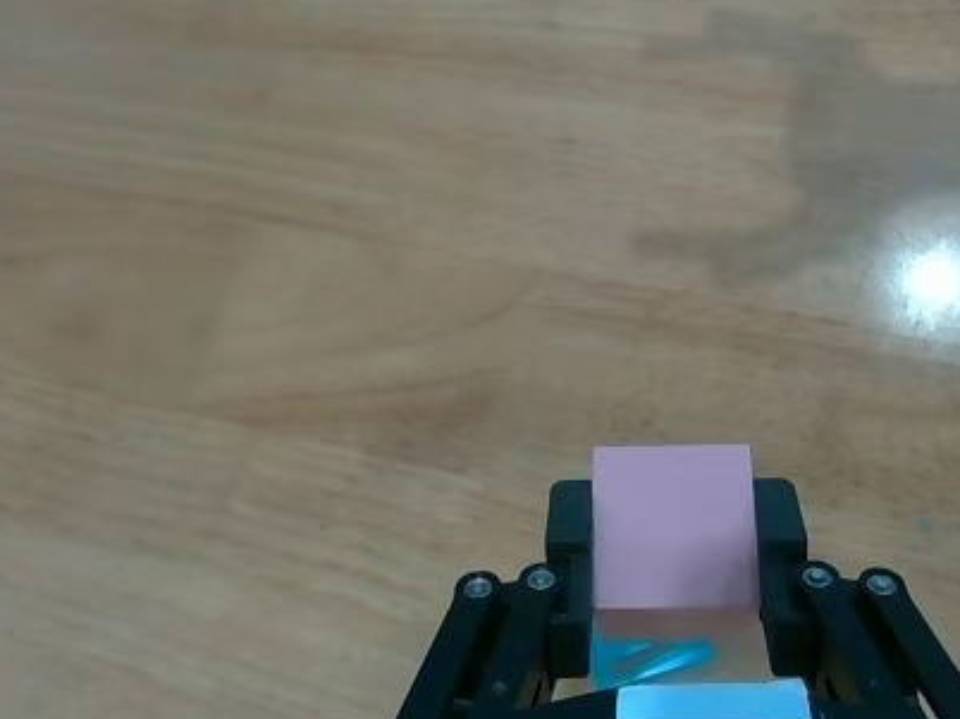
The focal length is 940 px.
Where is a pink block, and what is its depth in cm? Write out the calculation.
Pixel: (677, 531)
Endpoints: (595, 526), (755, 526)
Size in pixels = 755 - 595 = 160 px
Actual size ~ 2.9 cm
Depth = focal length * actual size / size in pixels = 940 * 2.9 / 160 = 17.0 cm
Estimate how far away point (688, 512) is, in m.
0.170
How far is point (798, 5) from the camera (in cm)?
37.5
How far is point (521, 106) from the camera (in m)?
0.361
